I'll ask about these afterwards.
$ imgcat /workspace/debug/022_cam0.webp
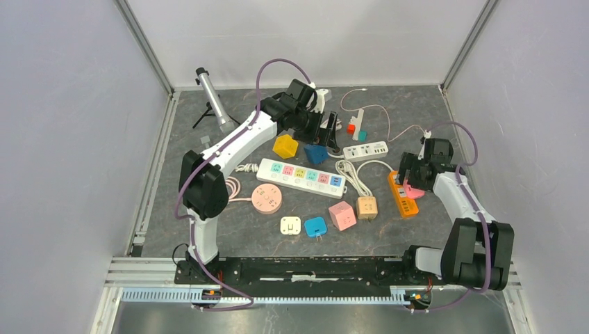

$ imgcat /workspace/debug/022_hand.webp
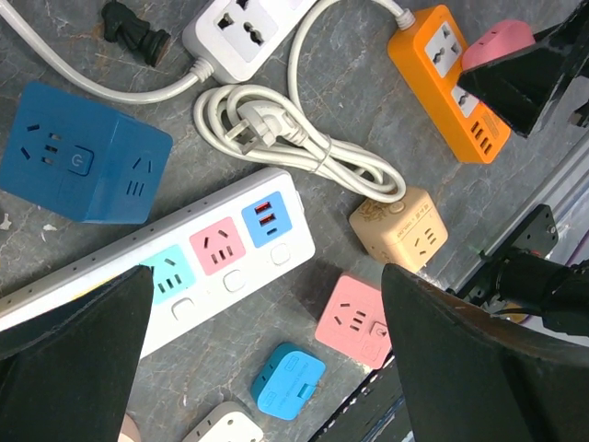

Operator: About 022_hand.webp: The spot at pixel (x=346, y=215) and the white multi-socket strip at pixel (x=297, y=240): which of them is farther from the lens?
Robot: The spot at pixel (x=346, y=215).
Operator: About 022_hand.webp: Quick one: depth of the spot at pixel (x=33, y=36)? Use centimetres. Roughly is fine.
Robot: 20 centimeters.
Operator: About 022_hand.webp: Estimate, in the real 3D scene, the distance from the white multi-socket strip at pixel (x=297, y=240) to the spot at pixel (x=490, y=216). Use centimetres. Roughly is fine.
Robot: 28 centimeters.
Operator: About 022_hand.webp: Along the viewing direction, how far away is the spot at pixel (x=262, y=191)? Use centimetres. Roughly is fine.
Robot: 29 centimeters.
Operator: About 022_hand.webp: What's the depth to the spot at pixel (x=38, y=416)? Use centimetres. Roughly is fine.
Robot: 7 centimeters.
